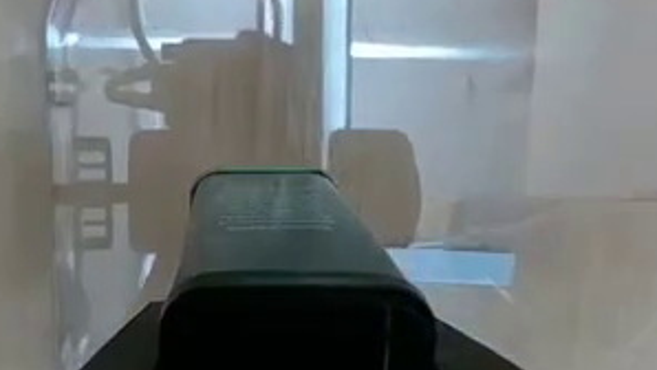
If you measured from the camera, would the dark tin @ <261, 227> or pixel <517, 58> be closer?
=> The dark tin @ <261, 227>.
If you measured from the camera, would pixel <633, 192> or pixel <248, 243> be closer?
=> Pixel <248, 243>.
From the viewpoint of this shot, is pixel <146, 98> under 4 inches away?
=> Nope.
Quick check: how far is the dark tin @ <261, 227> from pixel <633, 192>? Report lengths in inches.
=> Around 5.7 inches.
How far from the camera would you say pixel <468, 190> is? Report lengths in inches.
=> Around 8.1 inches.
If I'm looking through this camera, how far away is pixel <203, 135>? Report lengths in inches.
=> Around 7.5 inches.
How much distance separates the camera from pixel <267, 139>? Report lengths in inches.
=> Around 7.6 inches.
